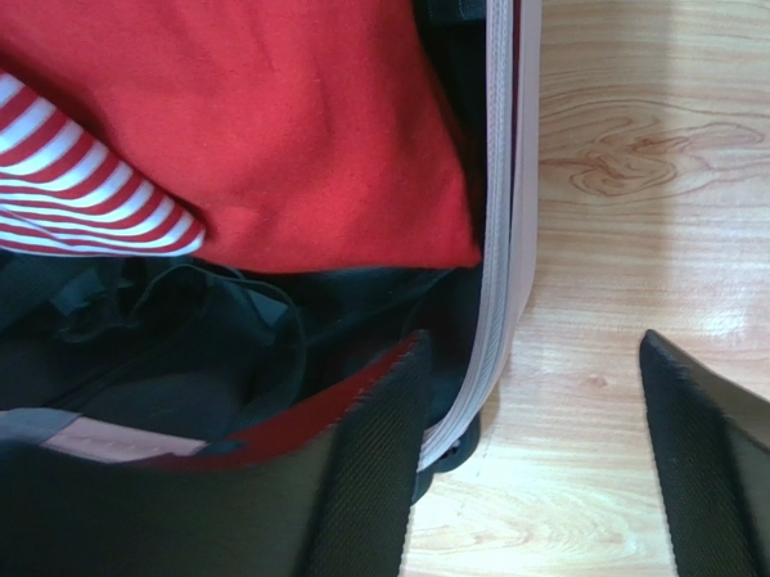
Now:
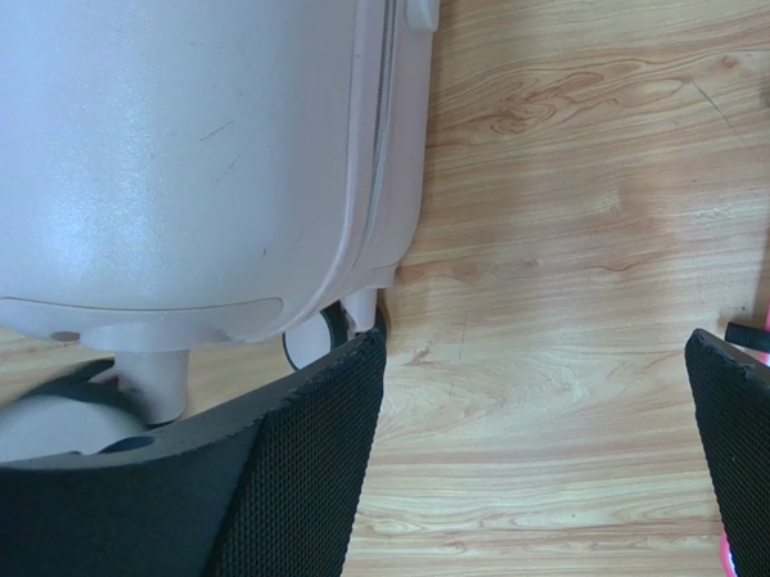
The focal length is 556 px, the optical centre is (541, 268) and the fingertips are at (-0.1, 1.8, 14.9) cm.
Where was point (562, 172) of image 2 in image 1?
[667, 268]
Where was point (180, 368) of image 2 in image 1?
out of view
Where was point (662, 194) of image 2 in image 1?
out of view
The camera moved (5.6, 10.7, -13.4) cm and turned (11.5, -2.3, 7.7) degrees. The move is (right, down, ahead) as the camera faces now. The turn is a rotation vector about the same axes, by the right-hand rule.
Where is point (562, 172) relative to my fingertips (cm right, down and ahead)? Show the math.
Same point in image 1: (667, 268)
Lens distortion: small
With the camera's turn undone = (667, 268) rotated by (-11.5, 2.3, -7.7) degrees = (700, 362)
Parallax in y = 362 - 172 = 190 px
Pixels from centre = 362 - 268 = 94 px
Depth = (focal length × move down - pixels from centre × move ahead) / parallax = (556 × 10.7 - 94 × (-13.4)) / 190 = (5949.2 - (-1259.6)) / 190 = 7208.8 / 190 = 37.9 cm
Right of the camera = (x - centre x) × depth / focal length = (562 - 541) × 37.9 / 556 = 1.4 cm
Down from the camera = (y - centre y) × depth / focal length = (172 - 268) × 37.9 / 556 = -6.5 cm
From the fingertips = (right, down, depth) - fingertips = (1.4, -6.5, 37.9) - (-0.1, 1.8, 14.9) = (1.5, -8.3, 23.0) cm
Between the fingers? no
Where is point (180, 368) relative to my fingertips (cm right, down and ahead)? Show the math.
Same point in image 1: out of view, so can't triangulate
Estimated depth ≈ 22.7 cm
Right of the camera ≈ -14.9 cm
Down from the camera ≈ 4.1 cm
From the fingertips = (right, down, depth) - fingertips = (-14.9, 4.1, 22.7) - (-0.1, 1.8, 14.9) = (-14.8, 2.3, 7.8) cm
Between the fingers? no
